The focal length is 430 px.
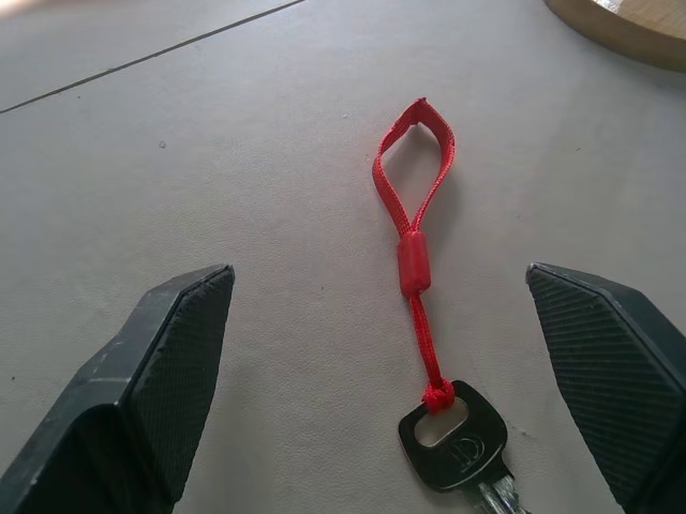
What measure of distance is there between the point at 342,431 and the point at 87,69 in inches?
6.90

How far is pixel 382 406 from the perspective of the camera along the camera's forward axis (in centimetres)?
11.1

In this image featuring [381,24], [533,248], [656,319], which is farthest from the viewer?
[381,24]

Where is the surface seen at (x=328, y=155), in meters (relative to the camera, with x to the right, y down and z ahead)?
(-0.005, -0.037, 0.153)

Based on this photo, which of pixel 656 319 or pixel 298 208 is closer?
pixel 656 319

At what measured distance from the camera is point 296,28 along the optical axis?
19.1cm

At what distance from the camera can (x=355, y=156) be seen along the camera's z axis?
0.153m

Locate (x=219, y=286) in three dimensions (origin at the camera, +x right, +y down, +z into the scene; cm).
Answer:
(-2.7, 0.6, 9.2)

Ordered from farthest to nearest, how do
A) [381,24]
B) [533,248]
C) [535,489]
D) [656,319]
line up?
[381,24], [533,248], [535,489], [656,319]

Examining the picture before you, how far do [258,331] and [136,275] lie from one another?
1.70 inches

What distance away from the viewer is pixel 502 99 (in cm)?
17.0

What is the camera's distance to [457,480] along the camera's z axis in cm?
9.9

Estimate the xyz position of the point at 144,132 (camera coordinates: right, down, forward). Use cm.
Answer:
(-7.5, -4.7, 15.9)

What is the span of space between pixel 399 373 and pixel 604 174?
106 millimetres

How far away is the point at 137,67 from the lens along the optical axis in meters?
0.176

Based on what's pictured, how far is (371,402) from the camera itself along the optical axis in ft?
0.364

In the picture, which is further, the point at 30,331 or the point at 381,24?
the point at 381,24

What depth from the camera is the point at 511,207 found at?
142 mm

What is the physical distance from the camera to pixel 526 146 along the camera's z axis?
157 millimetres

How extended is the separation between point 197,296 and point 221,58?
0.449 feet

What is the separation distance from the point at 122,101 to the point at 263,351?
0.120 metres

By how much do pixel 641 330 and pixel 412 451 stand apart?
0.060 meters

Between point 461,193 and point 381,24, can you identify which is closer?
point 461,193
